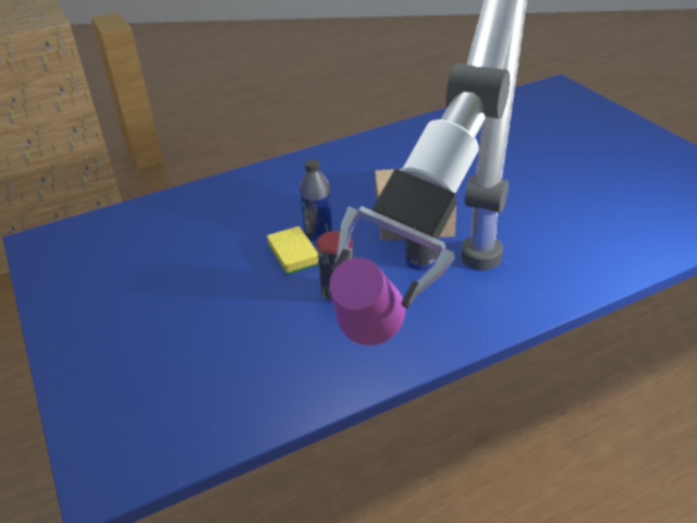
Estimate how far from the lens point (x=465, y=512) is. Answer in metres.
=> 1.81 metres.
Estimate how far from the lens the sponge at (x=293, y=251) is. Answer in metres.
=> 1.44 metres.
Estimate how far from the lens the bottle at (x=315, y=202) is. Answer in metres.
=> 1.45 metres.
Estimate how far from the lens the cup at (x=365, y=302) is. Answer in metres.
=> 0.77 metres.
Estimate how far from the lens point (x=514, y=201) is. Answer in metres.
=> 1.59 metres.
